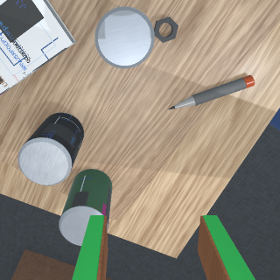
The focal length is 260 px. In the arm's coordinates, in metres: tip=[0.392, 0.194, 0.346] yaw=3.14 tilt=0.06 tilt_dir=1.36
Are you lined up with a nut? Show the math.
Nut: pixel (172, 32)
Spot straight below the gripper: (134, 74)
Offset right in the image ≈ 0.055 m
Offset up in the image ≈ 0.063 m
Image right, in the arm's axes = (cos(yaw), sin(yaw)) = (cos(3.14), sin(3.14)) = (-1.000, 0.002)
Image up, in the arm's axes = (-sin(yaw), cos(yaw)) = (-0.002, -1.000)
Move = offset right · image right + offset up · image up = 0.055 · (-1.000, 0.002) + 0.063 · (-0.002, -1.000) = (-0.055, -0.063) m
New position = tip + move = (0.392, 0.194) + (-0.055, -0.063) = (0.337, 0.131) m
Length of the move = √((-0.055)² + (-0.063)²) = 0.084 m
Lined up (within 0.02 m)? 0.084 ≥ 0.02, so no
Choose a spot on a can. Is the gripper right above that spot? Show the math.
Can: pixel (124, 37)
Spot straight below the gripper: (134, 74)
Offset right in the image ≈ -0.014 m
Offset up in the image ≈ 0.063 m
Image right, in the arm's axes = (cos(yaw), sin(yaw)) = (cos(3.14), sin(3.14)) = (-1.000, 0.002)
Image up, in the arm's axes = (-sin(yaw), cos(yaw)) = (-0.002, -1.000)
Move = offset right · image right + offset up · image up = -0.014 · (-1.000, 0.002) + 0.063 · (-0.002, -1.000) = (0.014, -0.063) m
New position = tip + move = (0.392, 0.194) + (0.014, -0.063) = (0.406, 0.131) m
Length of the move = √(0.014² + (-0.063)²) = 0.065 m
Lined up (within 0.02 m)? 0.065 ≥ 0.02, so no
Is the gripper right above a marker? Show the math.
Marker: pixel (217, 92)
Spot straight below the gripper: (134, 74)
Offset right in the image ≈ 0.129 m
Offset up in the image ≈ -0.027 m
Image right, in the arm's axes = (cos(yaw), sin(yaw)) = (cos(3.14), sin(3.14)) = (-1.000, 0.002)
Image up, in the arm's axes = (-sin(yaw), cos(yaw)) = (-0.002, -1.000)
Move = offset right · image right + offset up · image up = 0.129 · (-1.000, 0.002) + (-0.027) · (-0.002, -1.000) = (-0.129, 0.027) m
New position = tip + move = (0.392, 0.194) + (-0.129, 0.027) = (0.263, 0.221) m
Length of the move = √((-0.129)² + 0.027²) = 0.132 m
Lined up (within 0.02 m)? 0.132 ≥ 0.02, so no
